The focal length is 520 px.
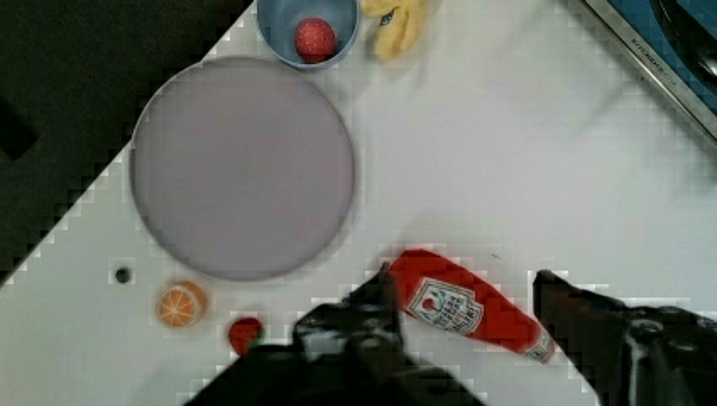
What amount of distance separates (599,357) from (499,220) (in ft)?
1.594

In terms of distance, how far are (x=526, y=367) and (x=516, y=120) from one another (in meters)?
0.292

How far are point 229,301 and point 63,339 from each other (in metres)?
0.191

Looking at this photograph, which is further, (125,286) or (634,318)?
(125,286)

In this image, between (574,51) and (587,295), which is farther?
(574,51)

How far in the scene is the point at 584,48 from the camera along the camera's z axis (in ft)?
2.047

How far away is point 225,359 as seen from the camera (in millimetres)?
601

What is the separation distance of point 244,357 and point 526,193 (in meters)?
0.555

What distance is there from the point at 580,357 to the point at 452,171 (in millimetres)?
469

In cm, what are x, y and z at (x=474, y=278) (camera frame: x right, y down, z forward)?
(12.0, 9.0, 58.0)

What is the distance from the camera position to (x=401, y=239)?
0.610 metres

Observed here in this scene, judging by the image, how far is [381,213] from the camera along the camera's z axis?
60.9 centimetres

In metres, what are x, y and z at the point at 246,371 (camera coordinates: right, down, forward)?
(-0.023, 0.034, 0.101)

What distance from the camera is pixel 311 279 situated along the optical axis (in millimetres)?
606

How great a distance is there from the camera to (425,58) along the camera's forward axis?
2.008 feet

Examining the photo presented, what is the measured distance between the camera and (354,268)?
60.8cm

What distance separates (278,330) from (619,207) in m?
0.428

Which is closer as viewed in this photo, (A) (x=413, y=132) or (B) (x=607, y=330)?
(B) (x=607, y=330)

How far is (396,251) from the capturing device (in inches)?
24.00

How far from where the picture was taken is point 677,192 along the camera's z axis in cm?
62.6

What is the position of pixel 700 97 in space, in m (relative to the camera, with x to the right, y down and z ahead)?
(0.357, -0.107, 0.558)
